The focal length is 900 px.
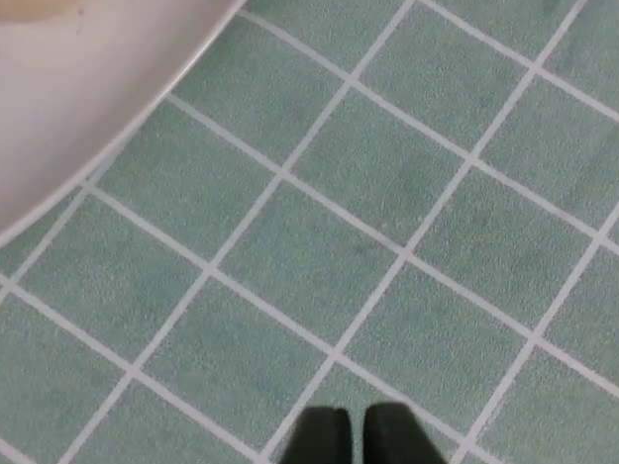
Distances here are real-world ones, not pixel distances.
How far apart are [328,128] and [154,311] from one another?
0.249ft

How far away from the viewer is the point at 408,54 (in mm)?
280

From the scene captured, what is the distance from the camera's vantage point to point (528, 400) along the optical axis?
0.833 feet

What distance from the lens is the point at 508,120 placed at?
0.275 meters

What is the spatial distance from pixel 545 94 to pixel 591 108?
0.048 ft

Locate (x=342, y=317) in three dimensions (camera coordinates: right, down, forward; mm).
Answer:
(9, 25, 260)

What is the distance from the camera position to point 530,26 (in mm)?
282

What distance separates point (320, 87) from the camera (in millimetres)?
277

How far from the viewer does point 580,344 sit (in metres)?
0.258

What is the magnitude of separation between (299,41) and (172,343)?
10.1 centimetres

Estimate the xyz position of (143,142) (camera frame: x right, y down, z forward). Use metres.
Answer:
(-0.051, -0.027, 0.273)

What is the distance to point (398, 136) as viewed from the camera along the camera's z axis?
0.274m

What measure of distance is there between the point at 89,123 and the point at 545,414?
15.8 centimetres

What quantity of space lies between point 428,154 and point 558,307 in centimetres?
5.9

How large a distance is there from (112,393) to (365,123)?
110 mm

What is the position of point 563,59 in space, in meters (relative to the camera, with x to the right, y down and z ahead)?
(0.078, -0.053, 0.280)

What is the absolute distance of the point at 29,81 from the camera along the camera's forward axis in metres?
0.276

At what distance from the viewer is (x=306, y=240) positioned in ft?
0.874
